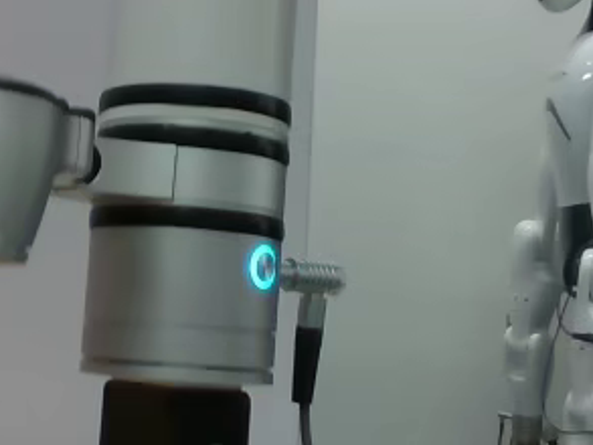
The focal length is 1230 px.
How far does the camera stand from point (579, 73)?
2.031 meters

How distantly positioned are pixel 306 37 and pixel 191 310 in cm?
45.2

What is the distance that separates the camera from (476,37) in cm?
265.6

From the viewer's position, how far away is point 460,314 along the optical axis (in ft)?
8.862

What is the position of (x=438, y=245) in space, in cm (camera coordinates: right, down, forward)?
(30.4, 5.0, 269.6)

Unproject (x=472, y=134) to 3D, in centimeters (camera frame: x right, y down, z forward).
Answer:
(37.2, -18.8, 266.9)

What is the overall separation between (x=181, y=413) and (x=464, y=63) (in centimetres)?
235.0

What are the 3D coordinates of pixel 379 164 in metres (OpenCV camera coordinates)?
(0.179, -0.125, 2.694)

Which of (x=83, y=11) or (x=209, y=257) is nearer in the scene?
(x=209, y=257)

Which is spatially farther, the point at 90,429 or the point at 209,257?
the point at 90,429

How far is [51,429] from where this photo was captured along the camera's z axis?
831 mm

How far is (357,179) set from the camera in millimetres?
2702

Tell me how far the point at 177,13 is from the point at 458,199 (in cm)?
231.9

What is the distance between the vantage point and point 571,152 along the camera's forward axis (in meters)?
2.089

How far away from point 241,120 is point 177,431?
0.101 metres

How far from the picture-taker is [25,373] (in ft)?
2.722

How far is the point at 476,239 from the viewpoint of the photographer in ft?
8.818

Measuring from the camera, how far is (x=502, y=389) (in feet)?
8.840

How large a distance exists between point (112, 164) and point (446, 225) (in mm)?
2332

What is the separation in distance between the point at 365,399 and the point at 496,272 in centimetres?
39.7
